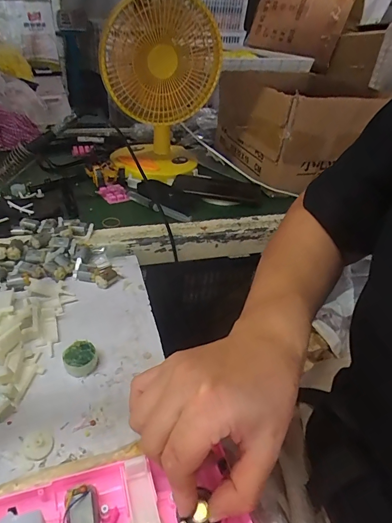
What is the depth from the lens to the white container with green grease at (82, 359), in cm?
36.4
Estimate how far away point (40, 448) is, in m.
0.29
